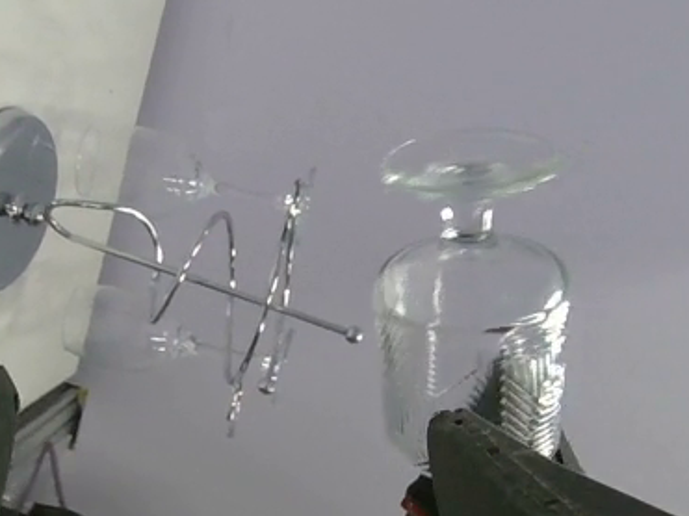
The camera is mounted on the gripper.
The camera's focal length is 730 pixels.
Range to the spot at pixel (103, 414)?
A) 539 mm
B) 1595 mm
C) 927 mm
Answer: C
Estimate the camera's range to the spot at pixel (52, 388).
A) 597 mm
B) 846 mm
Answer: B
How far would I have to move to get from the spot at pixel (522, 208) to the spot at pixel (569, 43) in a straight line?
A) 102 mm
B) 188 mm
Answer: B
